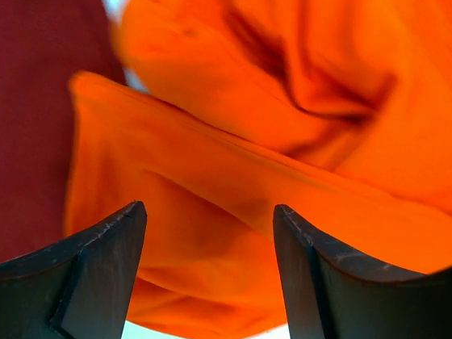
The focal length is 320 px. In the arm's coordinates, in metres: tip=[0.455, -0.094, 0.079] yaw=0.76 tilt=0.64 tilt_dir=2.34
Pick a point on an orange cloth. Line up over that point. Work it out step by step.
Orange cloth: at (324, 97)
Going straight down, the gripper lands at: (210, 193)
Error right in the picture: about 0.062 m
Error up in the picture: about 0.053 m
Picture right, in the arm's axes = (cos(yaw), sin(yaw)) = (cos(0.76), sin(0.76)) = (0.725, 0.689)
Picture up, in the arm's axes = (-sin(yaw), cos(yaw)) = (-0.689, 0.725)
Move = error right * picture right + error up * picture up = 0.062 * (0.725, 0.689) + 0.053 * (-0.689, 0.725) = (0.008, 0.081) m
Target = tip + move = (0.455, -0.094) + (0.008, 0.081) = (0.463, -0.013) m
Distance to move = sqrt(0.008^2 + 0.081^2) = 0.081 m
Lined up before the move (within 0.02 m)? 0.081 >= 0.02, so no
